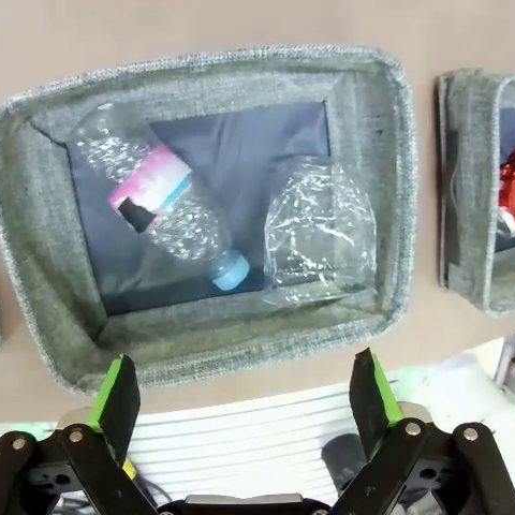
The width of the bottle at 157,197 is 5.6 cm.
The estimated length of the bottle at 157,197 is 17.5 cm.
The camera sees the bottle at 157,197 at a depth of 26.0 cm.
